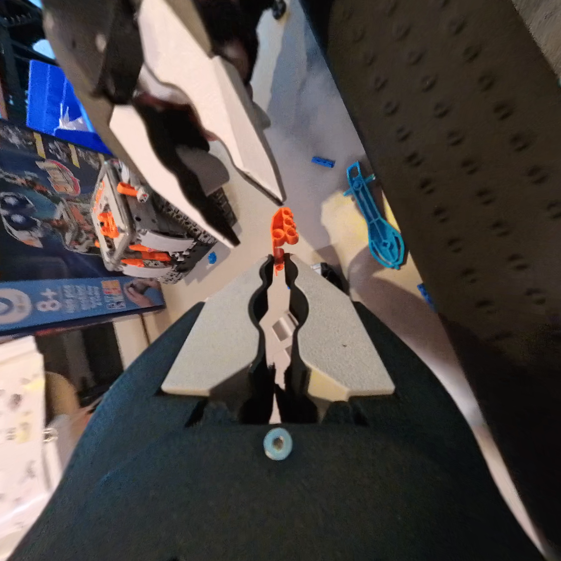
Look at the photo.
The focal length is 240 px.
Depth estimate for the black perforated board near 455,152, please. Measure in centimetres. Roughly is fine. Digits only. 15
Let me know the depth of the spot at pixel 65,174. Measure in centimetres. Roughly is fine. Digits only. 38
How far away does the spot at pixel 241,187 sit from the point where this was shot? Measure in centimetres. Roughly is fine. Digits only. 30
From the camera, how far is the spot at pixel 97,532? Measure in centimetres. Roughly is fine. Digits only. 4
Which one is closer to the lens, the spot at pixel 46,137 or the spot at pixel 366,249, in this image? spot at pixel 366,249
